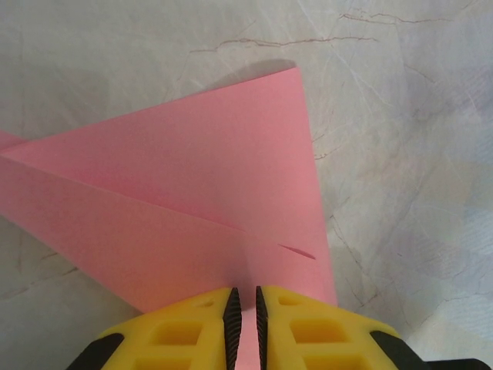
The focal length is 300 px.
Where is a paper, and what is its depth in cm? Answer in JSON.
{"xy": [179, 200], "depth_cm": 7.6}
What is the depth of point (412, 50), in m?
0.121
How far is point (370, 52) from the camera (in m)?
0.107
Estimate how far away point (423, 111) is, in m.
0.134
